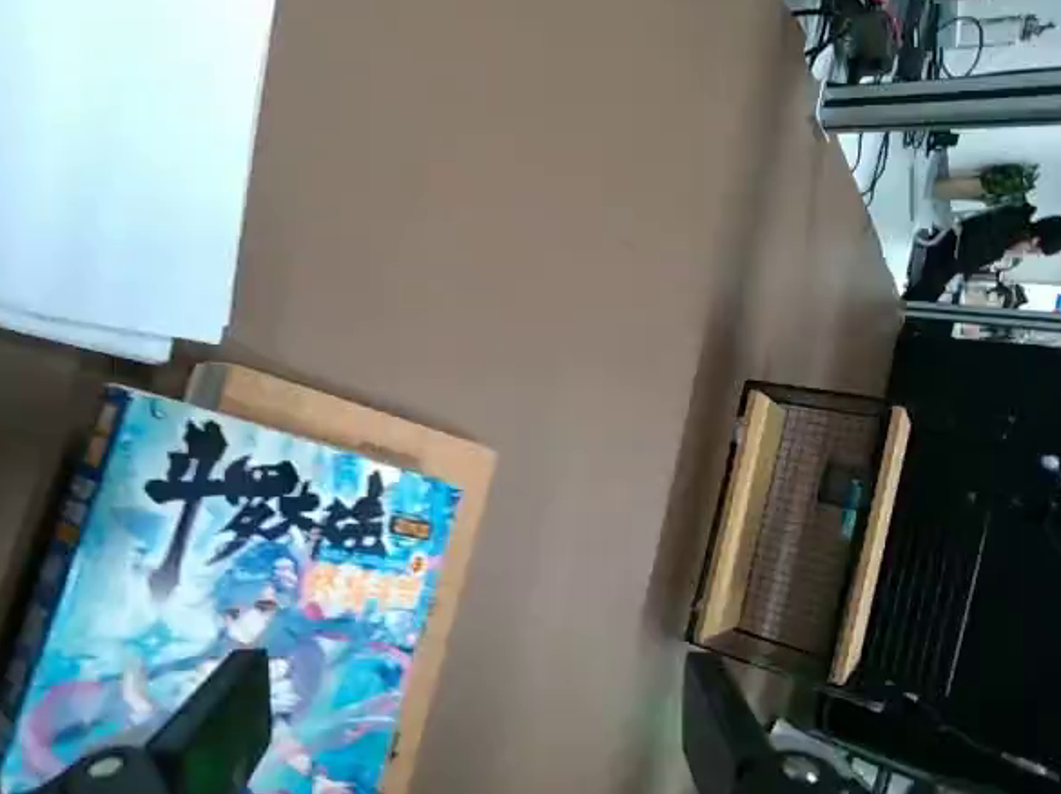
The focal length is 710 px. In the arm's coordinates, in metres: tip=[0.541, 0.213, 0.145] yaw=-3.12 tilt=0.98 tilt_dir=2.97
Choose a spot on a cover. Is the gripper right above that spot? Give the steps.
Cover: at (233, 588)
Going straight down, the gripper lands at: (207, 544)
Offset right in the picture ≈ 0.007 m
Offset up in the picture ≈ -0.018 m
Picture right, in the arm's axes = (cos(yaw), sin(yaw)) = (cos(-3.12), sin(-3.12)) = (-1.000, -0.022)
Picture up, in the arm's axes = (-sin(yaw), cos(yaw)) = (0.022, -1.000)
Move = offset right × picture right + offset up × picture up = 0.007 × (-1.000, -0.022) + (-0.018) × (0.022, -1.000) = (-0.007, 0.018) m
New position = tip + move = (0.541, 0.213) + (-0.007, 0.018) = (0.534, 0.231) m
Distance to move = √((-0.007)² + 0.018²) = 0.019 m
Lined up (within 0.02 m)? 0.019 < 0.02, so yes
